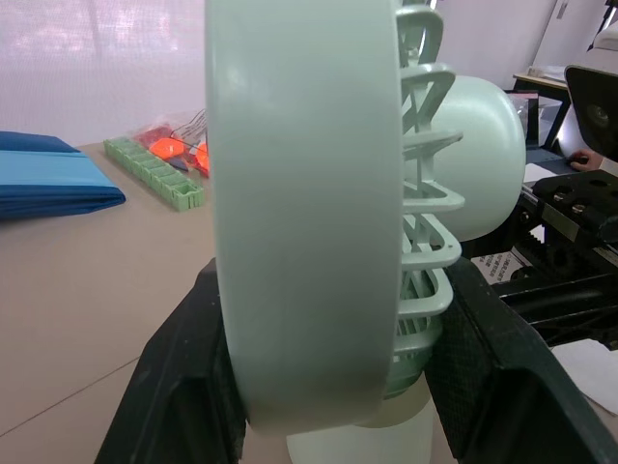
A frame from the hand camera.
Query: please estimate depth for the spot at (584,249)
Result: Around 12.9 cm
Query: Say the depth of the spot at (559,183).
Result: Around 14.6 cm
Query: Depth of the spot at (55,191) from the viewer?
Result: Around 34.0 cm
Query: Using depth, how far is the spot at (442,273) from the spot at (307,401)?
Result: Around 3.3 cm
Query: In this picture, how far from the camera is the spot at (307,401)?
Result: Around 6.4 cm
